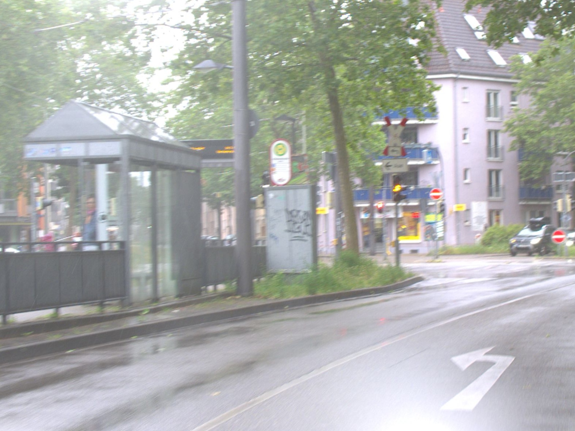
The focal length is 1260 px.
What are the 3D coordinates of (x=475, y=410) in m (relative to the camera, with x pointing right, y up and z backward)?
(1.34, -1.38, -9.02)

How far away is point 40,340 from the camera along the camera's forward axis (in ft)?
47.6

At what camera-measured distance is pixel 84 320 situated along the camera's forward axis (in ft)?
53.9

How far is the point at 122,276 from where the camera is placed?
18.2 m

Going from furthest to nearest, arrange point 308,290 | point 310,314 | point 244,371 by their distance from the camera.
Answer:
point 308,290 → point 310,314 → point 244,371

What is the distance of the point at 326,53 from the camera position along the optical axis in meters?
32.1

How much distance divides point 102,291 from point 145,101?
201 feet

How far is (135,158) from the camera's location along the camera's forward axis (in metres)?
18.9

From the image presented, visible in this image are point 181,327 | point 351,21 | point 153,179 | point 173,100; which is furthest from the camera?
point 173,100

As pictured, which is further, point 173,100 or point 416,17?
point 173,100

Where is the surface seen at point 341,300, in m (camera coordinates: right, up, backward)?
(1.10, -1.72, -25.79)

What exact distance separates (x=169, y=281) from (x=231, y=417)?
37.6ft

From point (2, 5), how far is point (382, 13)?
2050cm

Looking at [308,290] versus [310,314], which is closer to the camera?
[310,314]

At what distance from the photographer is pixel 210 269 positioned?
22.7 meters

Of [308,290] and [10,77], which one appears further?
[10,77]

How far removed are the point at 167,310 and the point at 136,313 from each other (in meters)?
1.30

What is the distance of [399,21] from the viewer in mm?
32237

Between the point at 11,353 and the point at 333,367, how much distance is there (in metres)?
3.84

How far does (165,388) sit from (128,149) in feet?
28.6

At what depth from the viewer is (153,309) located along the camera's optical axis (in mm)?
18663

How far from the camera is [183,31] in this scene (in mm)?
34154

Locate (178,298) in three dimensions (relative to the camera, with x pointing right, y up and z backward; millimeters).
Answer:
(-1794, -1351, -20729)
